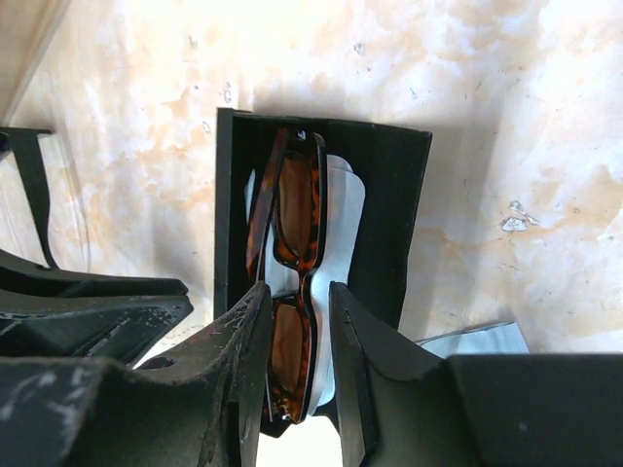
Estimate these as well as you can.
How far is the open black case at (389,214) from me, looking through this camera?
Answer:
0.166 m.
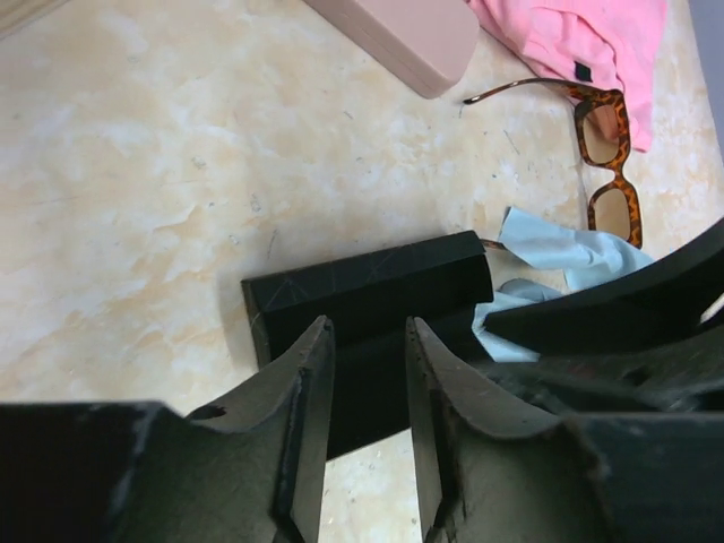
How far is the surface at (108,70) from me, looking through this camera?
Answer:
0.228 m.
